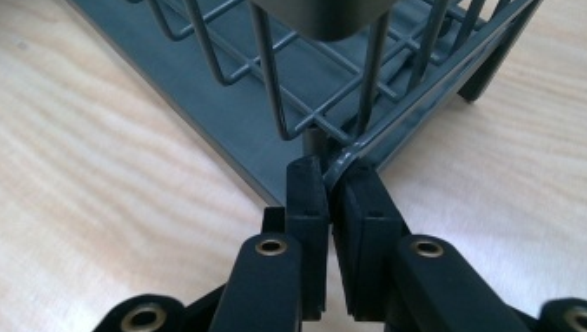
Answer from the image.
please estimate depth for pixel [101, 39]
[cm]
19.1 centimetres
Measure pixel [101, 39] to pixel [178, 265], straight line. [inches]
5.0 inches
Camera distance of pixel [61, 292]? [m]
0.132 metres
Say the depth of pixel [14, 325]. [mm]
127 millimetres
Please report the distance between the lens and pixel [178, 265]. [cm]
13.4 centimetres
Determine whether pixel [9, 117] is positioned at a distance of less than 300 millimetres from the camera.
Yes
